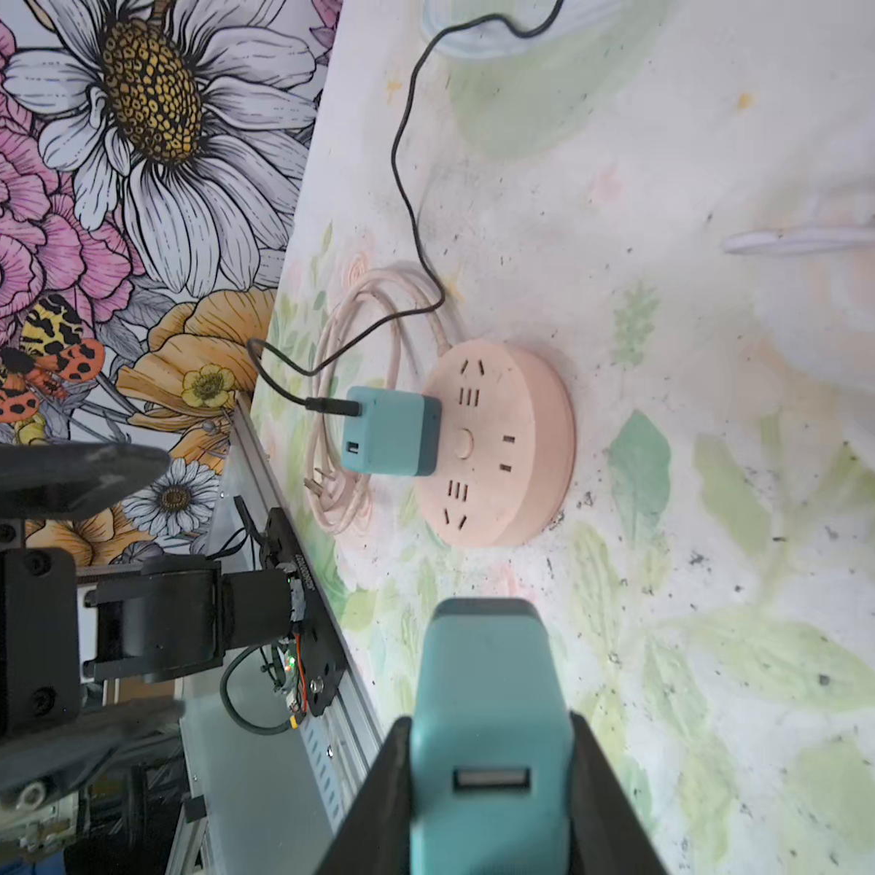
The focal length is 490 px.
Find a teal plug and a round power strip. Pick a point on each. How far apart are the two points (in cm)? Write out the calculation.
Teal plug: pixel (394, 429), depth ≈ 24.9 cm
Round power strip: pixel (491, 494), depth ≈ 23.6 cm
Difference in the image plane ≈ 5.7 cm
Depth difference = 24.9 - 23.6 = 1.3 cm
Total distance = √(difference in the image plane² + depth difference²) = √(5.7² + 1.3²) = 5.8 cm
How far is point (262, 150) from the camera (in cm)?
52.2
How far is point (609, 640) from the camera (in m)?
0.219
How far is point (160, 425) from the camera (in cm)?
61.0
